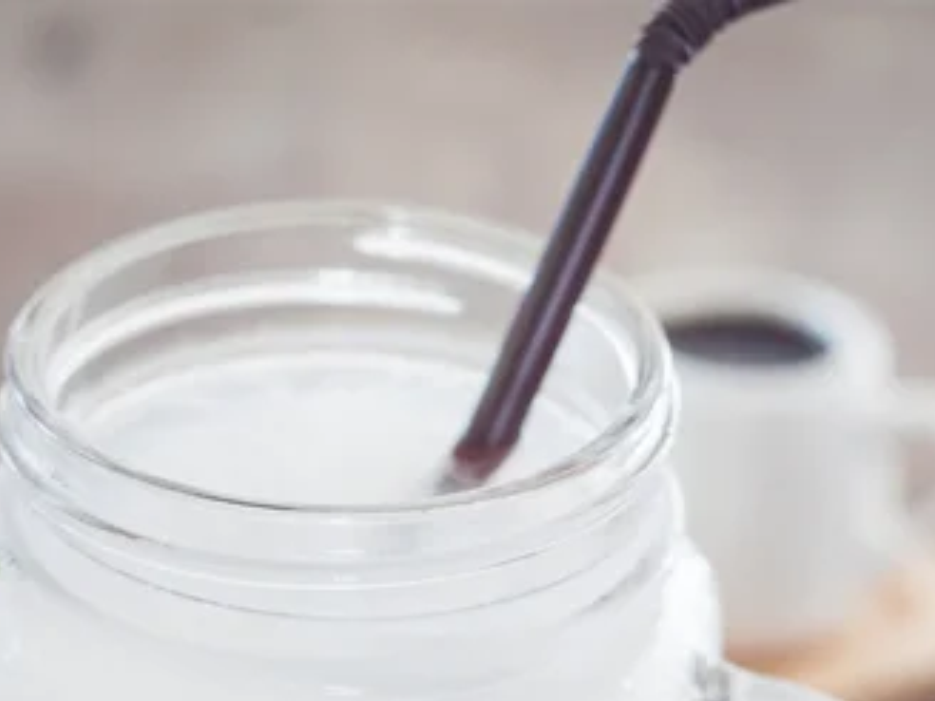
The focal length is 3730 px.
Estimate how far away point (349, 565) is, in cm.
39.6
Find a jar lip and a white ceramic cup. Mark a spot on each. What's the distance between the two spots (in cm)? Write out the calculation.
Jar lip: pixel (377, 229), depth ≈ 44.6 cm
White ceramic cup: pixel (813, 454), depth ≈ 60.5 cm
Difference in the image plane ≈ 6.9 cm
Depth difference = 60.5 − 44.6 = 15.9 cm
Total distance = √(difference in the image plane² + depth difference²) = √(6.9² + 15.9²) = 17.3 cm
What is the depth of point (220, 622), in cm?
40.2
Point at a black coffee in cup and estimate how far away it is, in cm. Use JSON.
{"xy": [745, 340], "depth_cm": 62.9}
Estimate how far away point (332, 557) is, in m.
0.397
